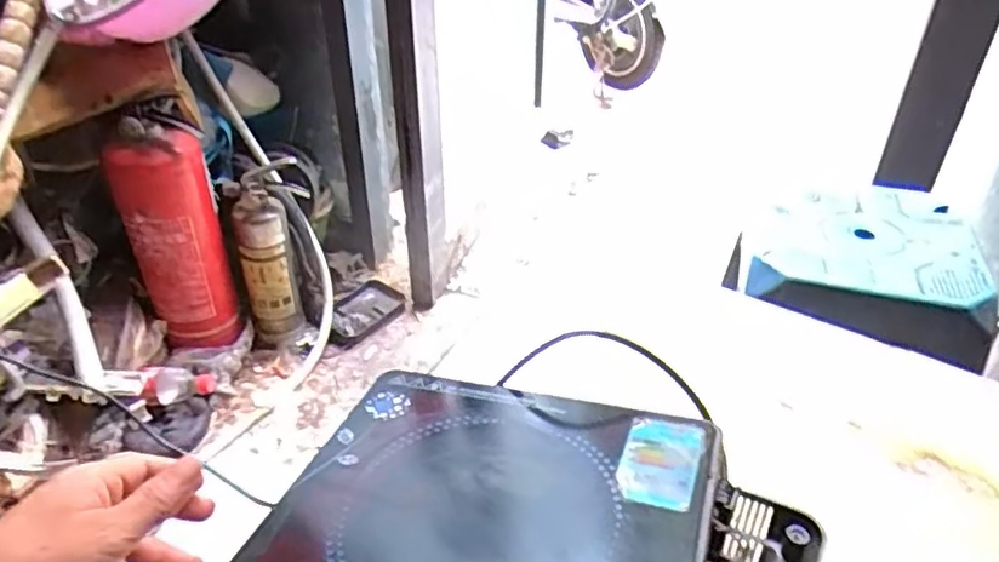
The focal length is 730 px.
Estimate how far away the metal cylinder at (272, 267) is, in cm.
129.7
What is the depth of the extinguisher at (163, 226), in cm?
119.4
